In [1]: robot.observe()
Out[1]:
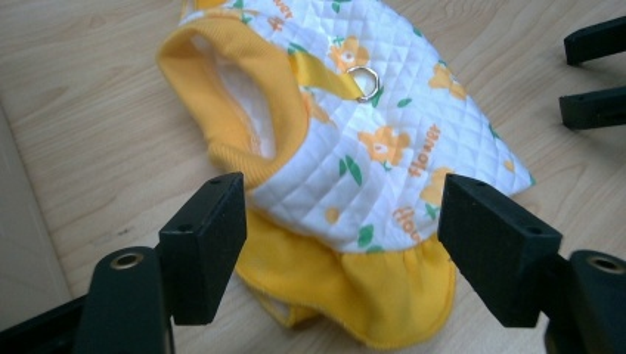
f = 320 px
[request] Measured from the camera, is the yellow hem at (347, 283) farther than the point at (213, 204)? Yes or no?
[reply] yes
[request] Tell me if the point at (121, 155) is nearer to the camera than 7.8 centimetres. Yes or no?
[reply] no
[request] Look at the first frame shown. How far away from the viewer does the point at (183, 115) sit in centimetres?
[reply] 19.4
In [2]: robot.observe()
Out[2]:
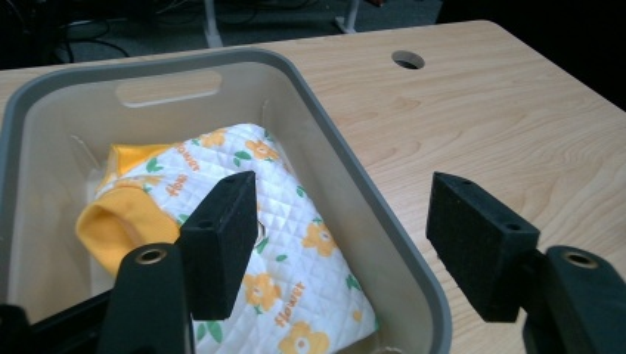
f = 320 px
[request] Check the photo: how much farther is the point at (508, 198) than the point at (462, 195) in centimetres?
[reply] 24.0
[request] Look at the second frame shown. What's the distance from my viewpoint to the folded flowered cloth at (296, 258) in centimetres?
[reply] 22.1
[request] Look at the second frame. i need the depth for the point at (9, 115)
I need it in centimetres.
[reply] 19.3
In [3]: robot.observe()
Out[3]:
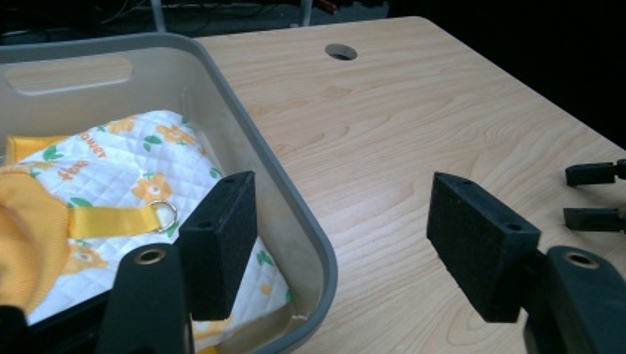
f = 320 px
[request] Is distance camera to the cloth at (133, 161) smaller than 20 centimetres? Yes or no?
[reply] no
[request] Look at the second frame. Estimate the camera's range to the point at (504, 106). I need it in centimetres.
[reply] 42.3
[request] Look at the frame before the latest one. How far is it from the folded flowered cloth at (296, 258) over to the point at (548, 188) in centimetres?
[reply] 29.2
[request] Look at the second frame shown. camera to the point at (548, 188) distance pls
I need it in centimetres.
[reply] 34.0
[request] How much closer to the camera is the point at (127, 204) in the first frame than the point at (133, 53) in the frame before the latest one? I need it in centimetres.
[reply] 125.4
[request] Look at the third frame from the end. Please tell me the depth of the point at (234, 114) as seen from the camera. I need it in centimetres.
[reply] 17.2
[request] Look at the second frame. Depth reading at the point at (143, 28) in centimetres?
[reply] 154.3
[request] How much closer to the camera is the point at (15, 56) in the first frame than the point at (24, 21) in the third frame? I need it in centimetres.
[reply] 122.3
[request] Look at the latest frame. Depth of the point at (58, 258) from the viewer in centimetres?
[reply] 17.3
